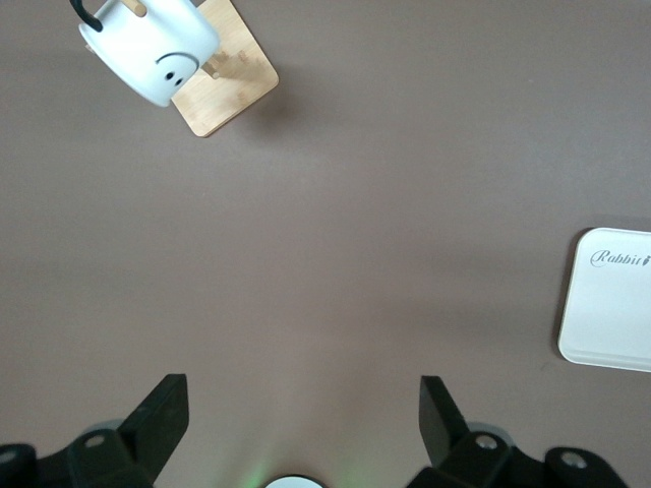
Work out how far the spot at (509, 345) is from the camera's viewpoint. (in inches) 25.3 inches.
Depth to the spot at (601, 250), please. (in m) 0.608 metres.
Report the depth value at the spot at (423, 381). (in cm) 14.5 centimetres.
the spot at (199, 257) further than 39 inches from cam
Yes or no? No.
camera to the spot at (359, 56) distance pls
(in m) 0.598 metres.
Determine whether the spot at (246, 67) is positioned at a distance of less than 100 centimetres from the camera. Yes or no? Yes.
